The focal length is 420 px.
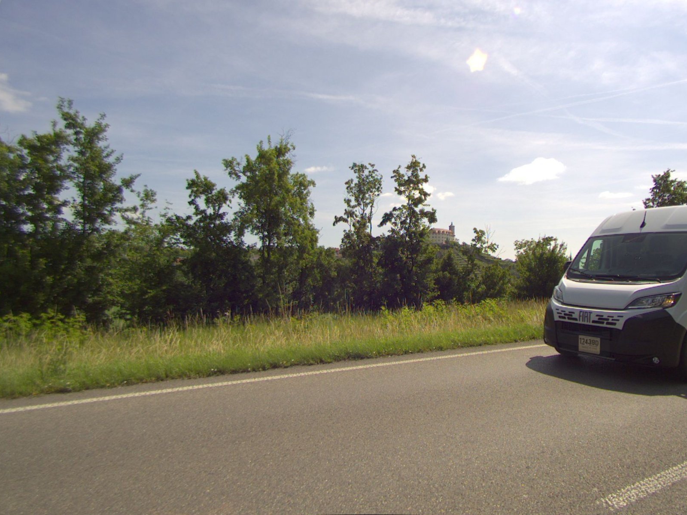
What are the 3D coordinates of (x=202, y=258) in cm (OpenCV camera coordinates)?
(-665, 4, 2052)

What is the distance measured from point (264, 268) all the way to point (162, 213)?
203 inches

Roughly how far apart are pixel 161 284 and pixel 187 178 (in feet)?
17.2

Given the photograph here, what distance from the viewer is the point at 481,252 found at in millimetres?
28271

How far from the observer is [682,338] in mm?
5294

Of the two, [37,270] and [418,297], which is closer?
[37,270]

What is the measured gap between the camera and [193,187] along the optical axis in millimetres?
21754

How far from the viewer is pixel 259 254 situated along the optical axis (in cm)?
2108

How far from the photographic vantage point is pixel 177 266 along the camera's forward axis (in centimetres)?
2068

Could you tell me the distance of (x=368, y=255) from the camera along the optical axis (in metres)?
25.1

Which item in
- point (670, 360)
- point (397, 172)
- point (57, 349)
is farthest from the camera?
point (397, 172)

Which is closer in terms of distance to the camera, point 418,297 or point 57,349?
point 57,349

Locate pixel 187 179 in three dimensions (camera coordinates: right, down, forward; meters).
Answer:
(-7.74, -3.74, 21.73)

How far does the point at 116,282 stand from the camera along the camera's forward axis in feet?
56.1

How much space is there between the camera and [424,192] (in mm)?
25510

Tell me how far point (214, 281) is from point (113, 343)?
8184 mm

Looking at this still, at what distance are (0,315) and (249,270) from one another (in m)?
8.78

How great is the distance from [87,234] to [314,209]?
35.0 feet

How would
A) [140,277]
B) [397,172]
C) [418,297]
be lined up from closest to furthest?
[140,277], [418,297], [397,172]

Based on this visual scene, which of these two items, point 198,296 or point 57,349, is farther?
point 198,296

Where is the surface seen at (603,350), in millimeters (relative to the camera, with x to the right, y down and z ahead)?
(4581, 1583, 7166)

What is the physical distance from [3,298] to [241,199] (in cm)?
1042

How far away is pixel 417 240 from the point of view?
85.4 feet
